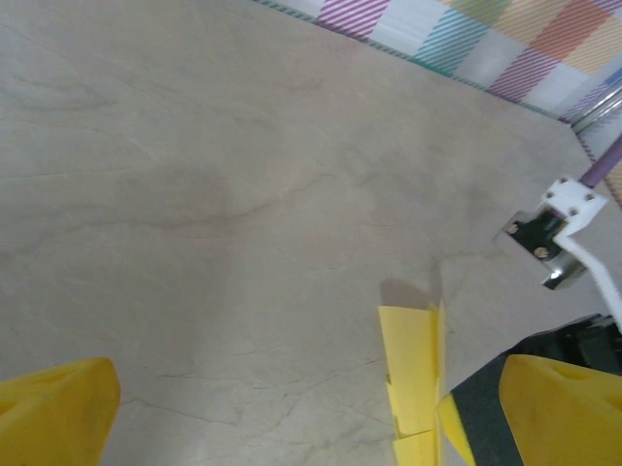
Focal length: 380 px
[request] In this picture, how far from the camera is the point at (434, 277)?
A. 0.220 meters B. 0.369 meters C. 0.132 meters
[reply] B. 0.369 meters
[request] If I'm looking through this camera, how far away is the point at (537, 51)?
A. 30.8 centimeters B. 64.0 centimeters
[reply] B. 64.0 centimeters
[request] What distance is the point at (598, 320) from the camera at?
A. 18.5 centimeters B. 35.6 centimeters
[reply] A. 18.5 centimeters
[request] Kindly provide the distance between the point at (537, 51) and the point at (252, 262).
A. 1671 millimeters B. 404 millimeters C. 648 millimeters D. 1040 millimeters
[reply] C. 648 millimeters
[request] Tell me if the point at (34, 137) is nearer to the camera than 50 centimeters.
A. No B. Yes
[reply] B. Yes
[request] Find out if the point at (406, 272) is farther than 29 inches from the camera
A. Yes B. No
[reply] B. No
